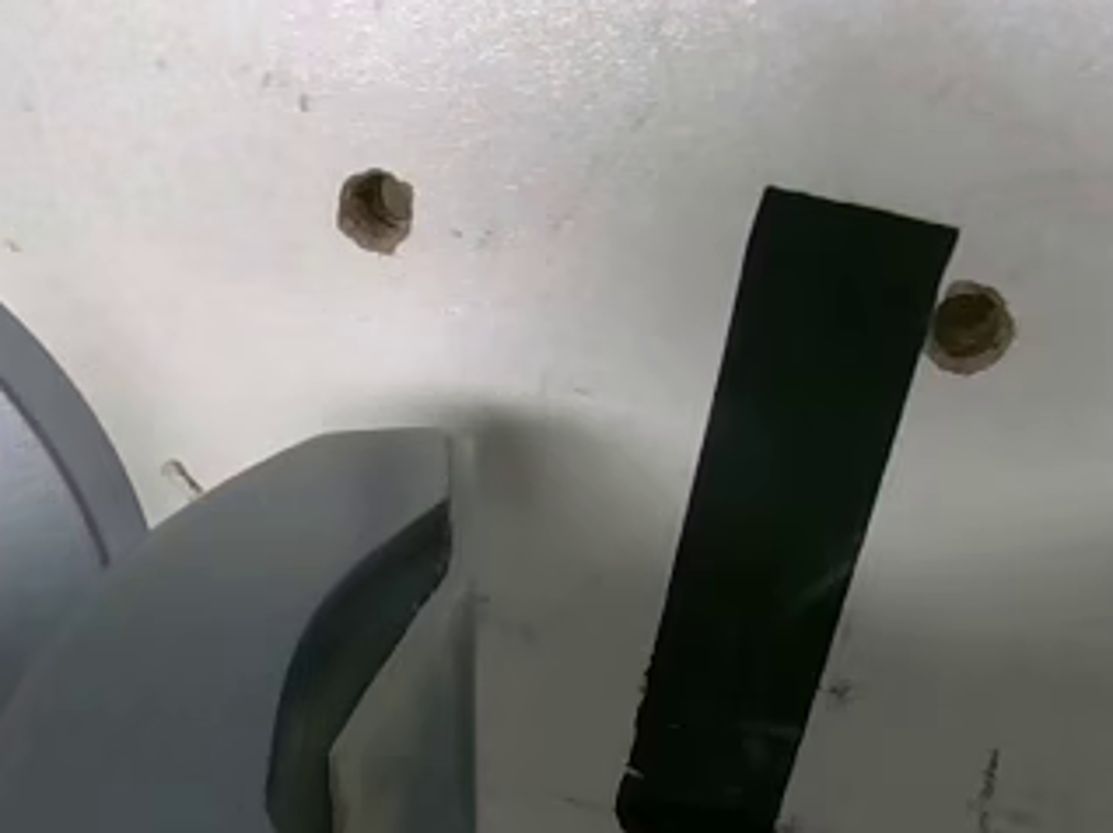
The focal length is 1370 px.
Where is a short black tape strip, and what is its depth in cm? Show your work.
Pixel: (789, 509)
Opposite edges: (683, 522), (856, 565)
Apparent size = sqrt((856 - 683)^2 + (565 - 522)^2) = 178 px
Physical size ≈ 1.9 cm
Depth = focal length * physical size / apparent size = 1370 * 1.9 / 178 = 14.6 cm
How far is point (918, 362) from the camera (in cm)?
13.6
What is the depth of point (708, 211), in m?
0.135
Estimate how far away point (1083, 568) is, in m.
0.143
